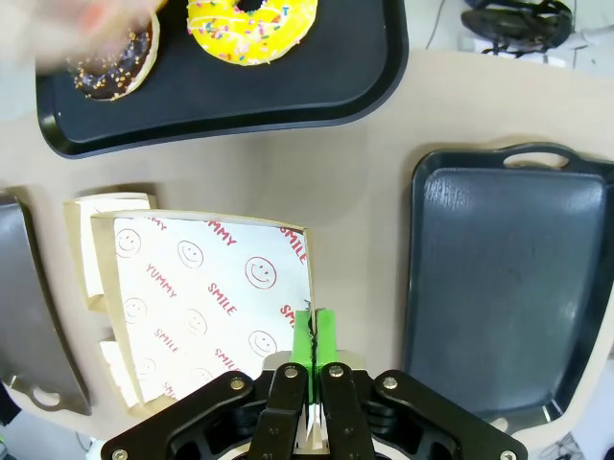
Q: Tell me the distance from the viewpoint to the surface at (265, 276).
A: 15.8 centimetres
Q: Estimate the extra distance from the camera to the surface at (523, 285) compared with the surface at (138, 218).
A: 18.7 centimetres
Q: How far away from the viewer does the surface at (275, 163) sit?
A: 33.9 centimetres
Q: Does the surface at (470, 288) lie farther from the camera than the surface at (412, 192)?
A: Yes
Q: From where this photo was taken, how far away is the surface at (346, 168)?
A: 33.5 centimetres
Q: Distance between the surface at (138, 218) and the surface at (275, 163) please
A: 19.4 centimetres
